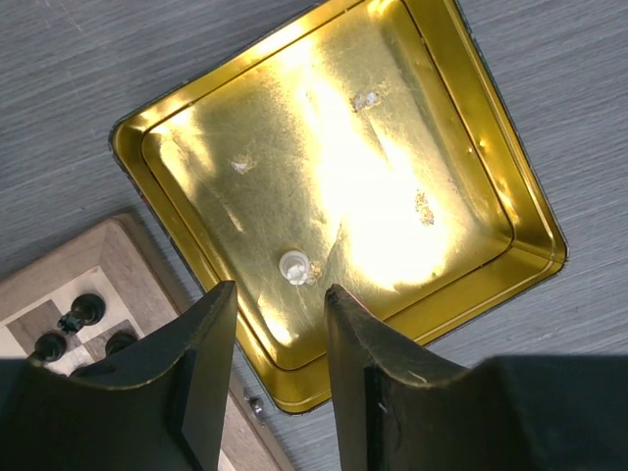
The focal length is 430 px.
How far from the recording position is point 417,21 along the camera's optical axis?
9.30 inches

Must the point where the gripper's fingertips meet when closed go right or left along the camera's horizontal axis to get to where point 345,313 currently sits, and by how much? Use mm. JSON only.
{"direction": "right", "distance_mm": 21}

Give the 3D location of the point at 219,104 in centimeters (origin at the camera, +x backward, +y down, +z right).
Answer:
(-23.7, -7.4, -5.4)

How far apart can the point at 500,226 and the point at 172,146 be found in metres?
0.20

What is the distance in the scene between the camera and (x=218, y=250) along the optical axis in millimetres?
250

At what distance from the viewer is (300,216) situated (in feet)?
0.83

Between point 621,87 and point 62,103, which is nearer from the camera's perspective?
point 62,103

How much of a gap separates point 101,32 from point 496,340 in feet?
0.99

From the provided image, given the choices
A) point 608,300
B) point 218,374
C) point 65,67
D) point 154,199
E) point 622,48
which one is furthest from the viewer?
point 608,300

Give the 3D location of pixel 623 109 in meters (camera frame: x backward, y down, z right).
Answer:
(-0.266, -0.076, 0.185)

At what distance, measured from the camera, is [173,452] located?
0.07 metres

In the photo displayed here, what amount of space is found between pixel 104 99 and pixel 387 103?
161 millimetres

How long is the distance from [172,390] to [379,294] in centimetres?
21.0

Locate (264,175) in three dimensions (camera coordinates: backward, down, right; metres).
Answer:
(-0.246, -0.035, -0.029)

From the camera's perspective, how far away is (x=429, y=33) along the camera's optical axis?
0.766 feet

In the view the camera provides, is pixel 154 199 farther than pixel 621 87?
No

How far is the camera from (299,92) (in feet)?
0.79

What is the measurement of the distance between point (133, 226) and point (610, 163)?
28.8 centimetres

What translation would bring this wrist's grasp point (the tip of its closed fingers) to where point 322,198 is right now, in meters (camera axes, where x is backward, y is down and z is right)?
(-0.103, -0.041, 0.017)

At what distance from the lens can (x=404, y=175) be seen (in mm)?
255

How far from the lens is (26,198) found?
0.23 meters

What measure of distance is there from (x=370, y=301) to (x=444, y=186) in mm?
82

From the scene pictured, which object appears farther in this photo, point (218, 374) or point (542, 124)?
point (542, 124)

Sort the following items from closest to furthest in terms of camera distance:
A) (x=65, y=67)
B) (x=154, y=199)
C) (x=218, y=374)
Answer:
(x=218, y=374) → (x=154, y=199) → (x=65, y=67)

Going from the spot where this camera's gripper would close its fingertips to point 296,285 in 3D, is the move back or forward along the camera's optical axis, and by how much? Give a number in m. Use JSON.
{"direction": "forward", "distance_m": 0.110}

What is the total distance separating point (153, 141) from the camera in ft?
0.77

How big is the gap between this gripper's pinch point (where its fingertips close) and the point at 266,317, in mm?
116
